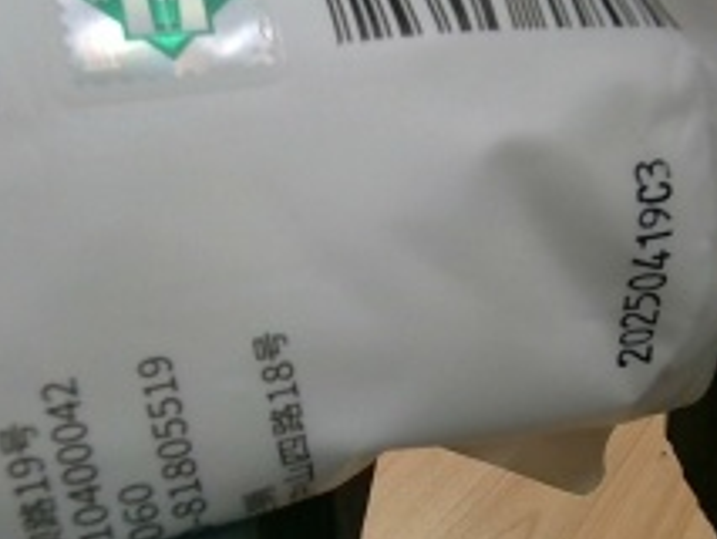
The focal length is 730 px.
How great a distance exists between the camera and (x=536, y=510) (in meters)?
0.220

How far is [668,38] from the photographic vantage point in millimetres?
59

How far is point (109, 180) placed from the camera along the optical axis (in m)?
0.057

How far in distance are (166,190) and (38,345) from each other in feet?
0.048

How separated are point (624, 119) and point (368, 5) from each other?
0.023m

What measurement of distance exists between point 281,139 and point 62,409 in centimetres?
2.6

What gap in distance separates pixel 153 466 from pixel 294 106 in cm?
3.0

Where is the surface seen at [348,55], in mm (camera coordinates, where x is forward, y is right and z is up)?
(58, -1, 17)

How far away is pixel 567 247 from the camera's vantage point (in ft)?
0.198

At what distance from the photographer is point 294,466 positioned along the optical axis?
61 mm

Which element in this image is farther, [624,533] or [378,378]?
[624,533]

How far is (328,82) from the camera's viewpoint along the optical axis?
5.8 centimetres

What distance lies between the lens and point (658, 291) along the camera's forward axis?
0.205 feet

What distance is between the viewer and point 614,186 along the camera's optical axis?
0.059 metres

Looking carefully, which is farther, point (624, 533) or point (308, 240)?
point (624, 533)

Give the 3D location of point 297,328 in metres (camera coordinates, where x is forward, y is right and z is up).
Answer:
(0.058, -0.005, -0.005)

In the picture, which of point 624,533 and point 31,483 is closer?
point 31,483

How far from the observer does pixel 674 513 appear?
8.50 inches

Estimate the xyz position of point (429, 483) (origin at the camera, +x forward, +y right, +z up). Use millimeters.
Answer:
(231, 23, -69)

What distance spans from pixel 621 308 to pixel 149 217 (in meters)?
0.040
